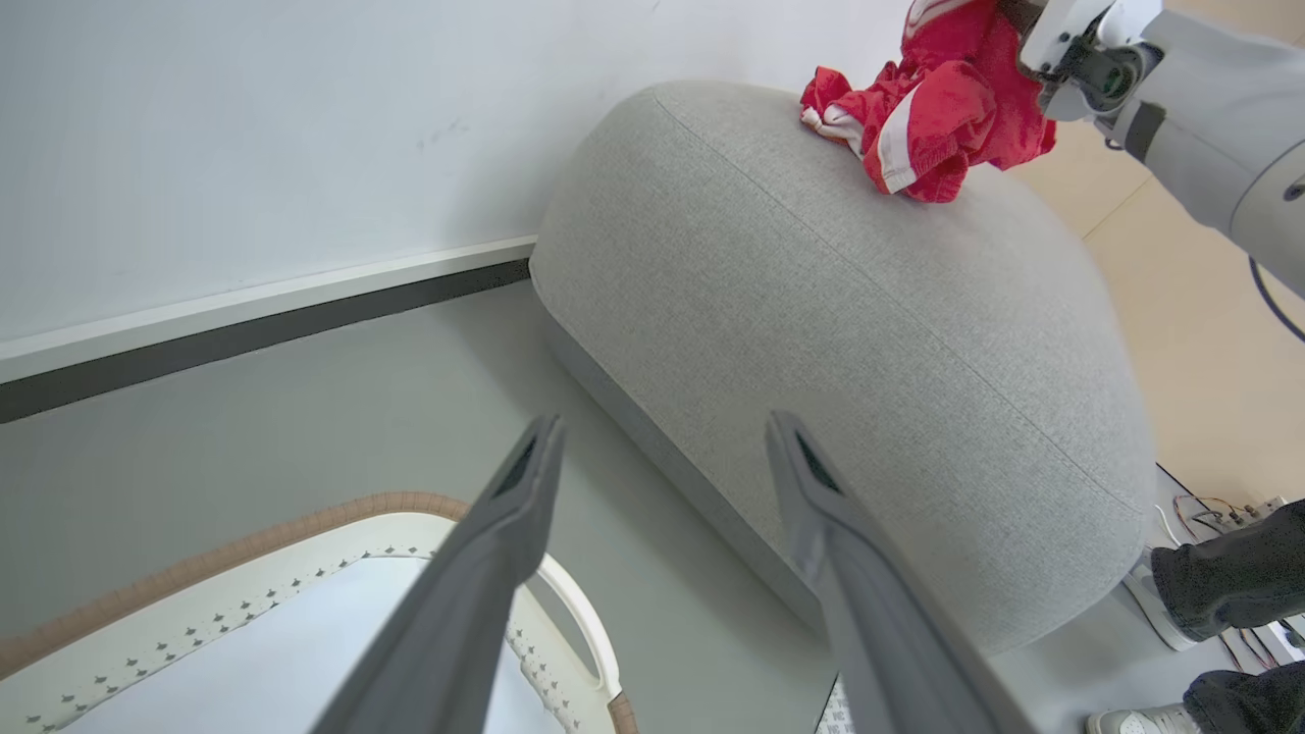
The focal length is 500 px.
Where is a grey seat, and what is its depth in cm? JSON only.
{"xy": [754, 286], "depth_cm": 37.6}
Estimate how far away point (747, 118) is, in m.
0.412
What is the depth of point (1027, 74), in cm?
33.9
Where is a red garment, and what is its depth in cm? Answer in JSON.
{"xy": [944, 115], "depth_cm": 34.4}
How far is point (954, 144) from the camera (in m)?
0.361
